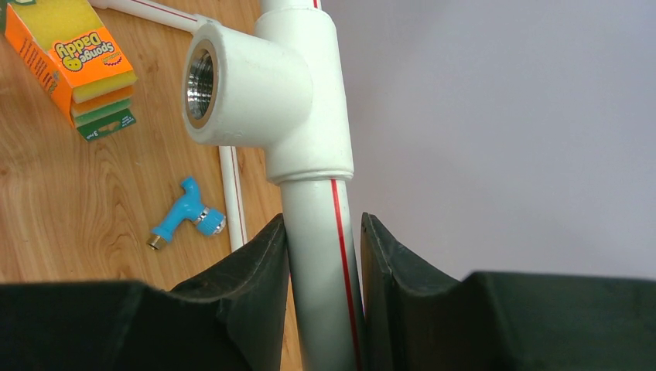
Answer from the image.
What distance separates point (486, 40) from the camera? 44.2 cm
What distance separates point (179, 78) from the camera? 50.4 cm
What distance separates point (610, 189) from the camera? 38.8 cm
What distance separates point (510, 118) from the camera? 44.0 cm
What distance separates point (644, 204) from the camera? 37.2 cm
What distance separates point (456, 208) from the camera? 51.0 cm
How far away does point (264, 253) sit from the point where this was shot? 10.0 cm
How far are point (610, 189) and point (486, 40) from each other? 24.0 cm
